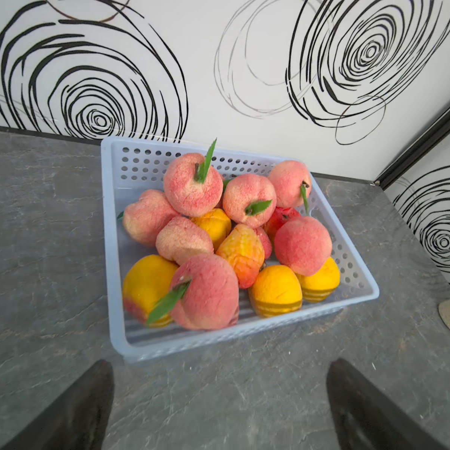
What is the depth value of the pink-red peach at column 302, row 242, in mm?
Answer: 315 millimeters.
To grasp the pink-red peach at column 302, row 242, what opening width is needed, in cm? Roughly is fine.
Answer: 7 centimeters.
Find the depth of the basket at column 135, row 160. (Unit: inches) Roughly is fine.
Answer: 14 inches.
